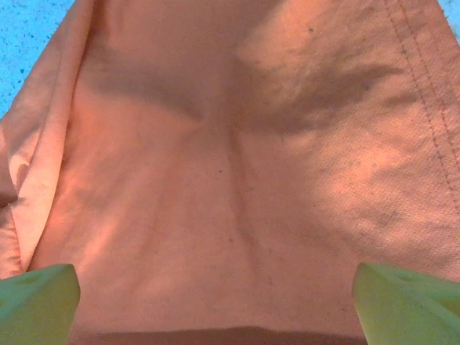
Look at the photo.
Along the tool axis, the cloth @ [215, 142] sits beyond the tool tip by 11.5 cm.
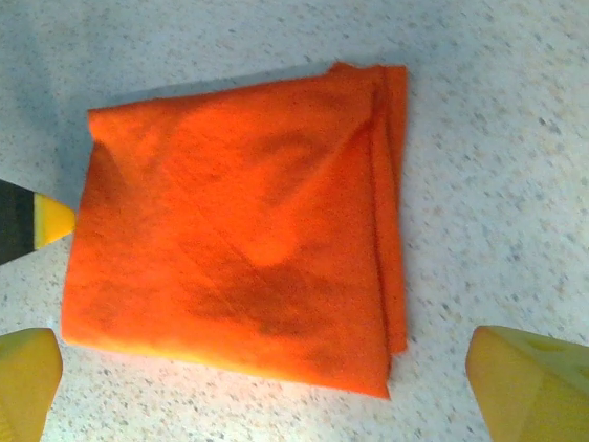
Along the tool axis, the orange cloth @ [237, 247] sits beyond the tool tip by 14.4 cm.
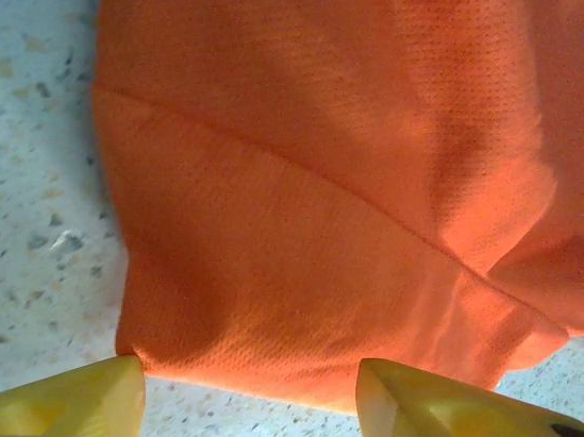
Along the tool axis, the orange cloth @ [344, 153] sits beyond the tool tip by 2.0 cm.
